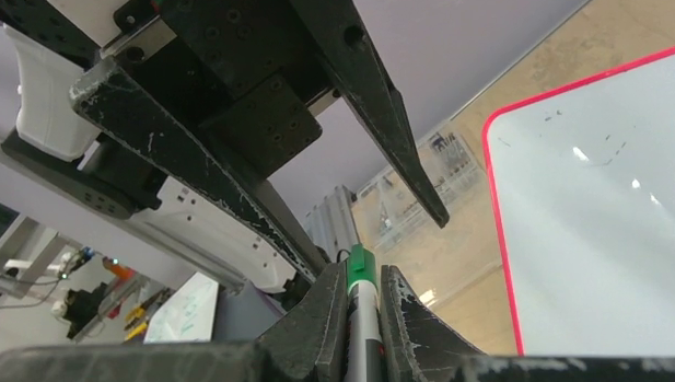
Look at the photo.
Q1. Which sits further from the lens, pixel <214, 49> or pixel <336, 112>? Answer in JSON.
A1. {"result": "pixel <336, 112>"}

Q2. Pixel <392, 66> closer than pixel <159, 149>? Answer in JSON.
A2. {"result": false}

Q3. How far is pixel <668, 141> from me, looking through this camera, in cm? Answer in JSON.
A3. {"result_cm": 33.2}

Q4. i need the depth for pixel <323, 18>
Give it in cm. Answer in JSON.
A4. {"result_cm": 16.8}

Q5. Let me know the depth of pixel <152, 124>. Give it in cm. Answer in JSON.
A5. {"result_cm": 17.2}

